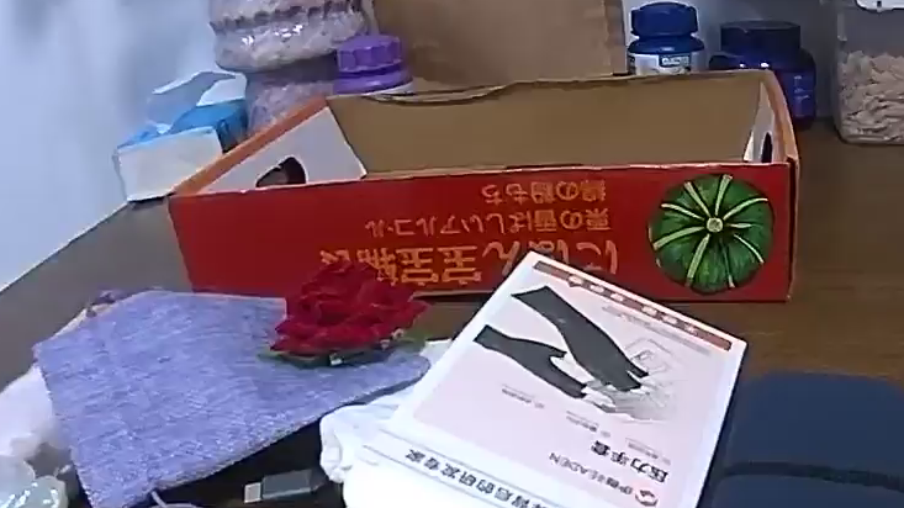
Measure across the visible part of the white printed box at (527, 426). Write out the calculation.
True span ≈ 9.4 cm
Edge pixels: (420, 381), (700, 501)
Span in the image = √((700 - 420)² + (501 - 381)²) = 305 px
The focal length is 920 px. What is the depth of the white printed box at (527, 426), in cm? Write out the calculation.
Depth = focal length · true span / span in the image = 920 · 9.4 / 305 = 28.4 cm
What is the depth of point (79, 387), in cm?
32.0
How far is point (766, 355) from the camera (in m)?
0.379
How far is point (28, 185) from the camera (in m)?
0.963
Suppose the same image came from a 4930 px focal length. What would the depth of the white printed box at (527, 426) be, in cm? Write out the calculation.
Depth = focal length · true span / span in the image = 4930 · 9.4 / 305 = 151.9 cm
